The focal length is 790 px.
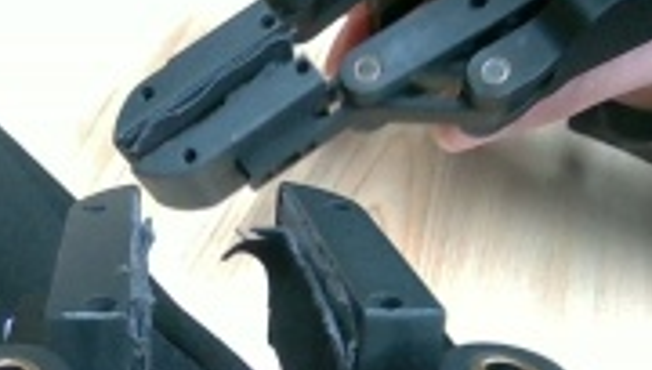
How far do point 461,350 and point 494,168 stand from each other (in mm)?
206

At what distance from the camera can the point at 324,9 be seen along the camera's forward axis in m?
0.169

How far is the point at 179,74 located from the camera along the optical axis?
0.520 ft

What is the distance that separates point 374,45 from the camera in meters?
0.158

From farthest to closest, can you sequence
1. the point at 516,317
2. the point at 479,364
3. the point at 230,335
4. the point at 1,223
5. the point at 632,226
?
the point at 632,226 > the point at 516,317 > the point at 230,335 > the point at 1,223 > the point at 479,364

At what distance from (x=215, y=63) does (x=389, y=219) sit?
95mm

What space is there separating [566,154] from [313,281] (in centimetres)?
23.7

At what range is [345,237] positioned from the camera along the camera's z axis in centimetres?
9.5

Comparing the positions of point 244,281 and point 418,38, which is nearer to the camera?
point 418,38

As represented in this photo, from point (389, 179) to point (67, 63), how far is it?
0.102 metres

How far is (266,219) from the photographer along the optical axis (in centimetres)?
21.3

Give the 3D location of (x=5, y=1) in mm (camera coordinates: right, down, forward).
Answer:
(-88, -51, 210)

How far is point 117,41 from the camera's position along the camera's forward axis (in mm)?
225

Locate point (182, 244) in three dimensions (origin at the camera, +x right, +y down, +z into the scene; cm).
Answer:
(-3.5, 1.5, 19.2)

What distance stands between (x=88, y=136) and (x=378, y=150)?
0.096 meters

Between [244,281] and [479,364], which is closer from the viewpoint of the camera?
[479,364]

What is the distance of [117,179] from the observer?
7.66 inches

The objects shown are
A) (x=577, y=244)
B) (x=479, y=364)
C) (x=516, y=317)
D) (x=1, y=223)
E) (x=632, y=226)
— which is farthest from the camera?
(x=632, y=226)

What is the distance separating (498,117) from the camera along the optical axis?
16.1cm

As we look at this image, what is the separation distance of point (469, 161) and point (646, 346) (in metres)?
0.079

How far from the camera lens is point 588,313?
261 mm

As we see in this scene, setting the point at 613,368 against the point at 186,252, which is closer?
the point at 186,252

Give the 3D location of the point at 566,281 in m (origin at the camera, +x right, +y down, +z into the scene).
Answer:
(0.073, 0.031, 0.266)
